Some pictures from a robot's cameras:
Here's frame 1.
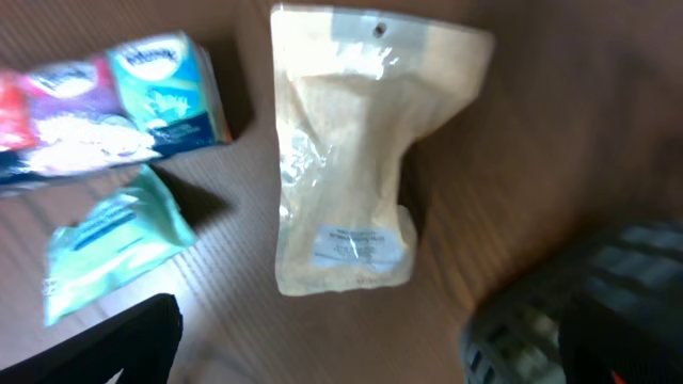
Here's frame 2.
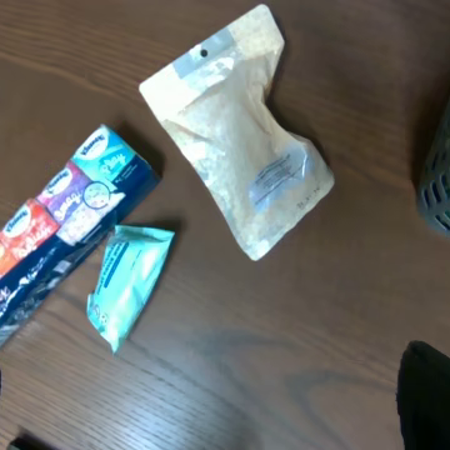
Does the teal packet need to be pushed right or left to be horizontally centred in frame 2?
right
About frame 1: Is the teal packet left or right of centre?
left
